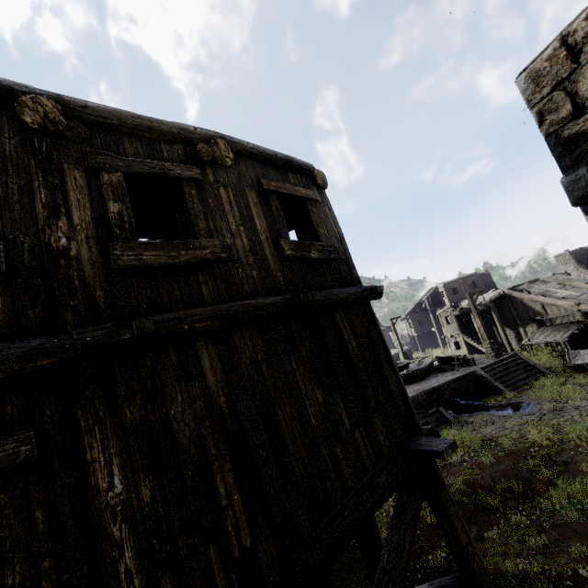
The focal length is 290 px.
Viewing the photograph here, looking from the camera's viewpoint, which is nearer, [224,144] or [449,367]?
[224,144]

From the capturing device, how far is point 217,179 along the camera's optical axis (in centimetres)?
439

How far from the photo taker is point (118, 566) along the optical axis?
221 centimetres

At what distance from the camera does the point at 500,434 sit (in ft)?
41.5

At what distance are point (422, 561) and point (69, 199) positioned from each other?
11.0 m

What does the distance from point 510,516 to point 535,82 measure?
11.2 m

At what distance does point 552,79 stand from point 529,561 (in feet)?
32.7

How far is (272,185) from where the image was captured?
16.3ft

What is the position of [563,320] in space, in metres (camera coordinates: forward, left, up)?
(23.70, -21.74, -2.11)

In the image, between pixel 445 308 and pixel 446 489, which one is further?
pixel 445 308

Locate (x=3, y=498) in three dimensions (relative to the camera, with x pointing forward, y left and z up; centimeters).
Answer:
(202, 200, -140)

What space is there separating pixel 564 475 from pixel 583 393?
6696mm

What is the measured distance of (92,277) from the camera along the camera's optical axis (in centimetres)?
292

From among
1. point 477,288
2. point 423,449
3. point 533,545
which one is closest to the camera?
point 423,449

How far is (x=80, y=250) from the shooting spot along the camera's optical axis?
9.65 ft

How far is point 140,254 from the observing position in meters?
3.21

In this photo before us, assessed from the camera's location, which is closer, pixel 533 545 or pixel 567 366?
pixel 533 545

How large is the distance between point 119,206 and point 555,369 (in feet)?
80.4

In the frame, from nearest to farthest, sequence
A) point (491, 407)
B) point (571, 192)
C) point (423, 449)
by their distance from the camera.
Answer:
point (571, 192), point (423, 449), point (491, 407)

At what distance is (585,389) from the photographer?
47.4 ft

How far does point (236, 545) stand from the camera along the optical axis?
8.96ft

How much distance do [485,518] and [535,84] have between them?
11241 mm

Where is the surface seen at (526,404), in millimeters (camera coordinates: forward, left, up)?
(15070, -11939, -5675)
